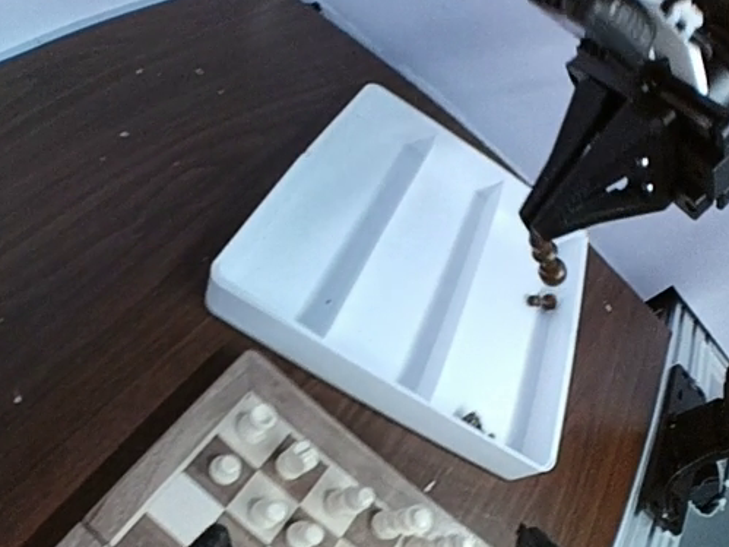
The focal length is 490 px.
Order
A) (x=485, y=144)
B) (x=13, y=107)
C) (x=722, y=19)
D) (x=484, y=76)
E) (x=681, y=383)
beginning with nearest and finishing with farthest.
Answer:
(x=722, y=19) < (x=13, y=107) < (x=681, y=383) < (x=484, y=76) < (x=485, y=144)

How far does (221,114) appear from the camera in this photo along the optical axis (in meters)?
0.41

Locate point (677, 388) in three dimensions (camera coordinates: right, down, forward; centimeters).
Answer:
(35.2, 12.5, 46.6)

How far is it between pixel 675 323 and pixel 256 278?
521 mm

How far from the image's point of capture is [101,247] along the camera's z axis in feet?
1.01

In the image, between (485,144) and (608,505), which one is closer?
(608,505)

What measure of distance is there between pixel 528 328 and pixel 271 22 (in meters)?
0.44

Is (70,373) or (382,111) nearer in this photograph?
(70,373)

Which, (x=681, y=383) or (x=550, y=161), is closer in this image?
(x=550, y=161)

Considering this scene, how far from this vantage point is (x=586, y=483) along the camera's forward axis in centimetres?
36.5

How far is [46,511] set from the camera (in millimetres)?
212

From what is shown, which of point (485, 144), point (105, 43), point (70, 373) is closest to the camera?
point (70, 373)

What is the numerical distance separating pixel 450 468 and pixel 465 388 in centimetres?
6.4

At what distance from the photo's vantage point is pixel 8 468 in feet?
0.70

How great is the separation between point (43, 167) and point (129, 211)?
0.08 m

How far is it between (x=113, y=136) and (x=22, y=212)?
3.96 inches

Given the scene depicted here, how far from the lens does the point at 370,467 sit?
28.0 centimetres

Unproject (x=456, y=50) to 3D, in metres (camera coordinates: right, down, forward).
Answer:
(0.115, -0.281, 0.570)

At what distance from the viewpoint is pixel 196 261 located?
332 mm

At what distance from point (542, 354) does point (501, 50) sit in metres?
0.37

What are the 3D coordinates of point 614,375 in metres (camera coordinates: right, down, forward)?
(0.253, 0.100, 0.446)

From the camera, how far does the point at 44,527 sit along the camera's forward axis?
0.21 m

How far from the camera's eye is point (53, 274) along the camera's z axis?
11.15 inches
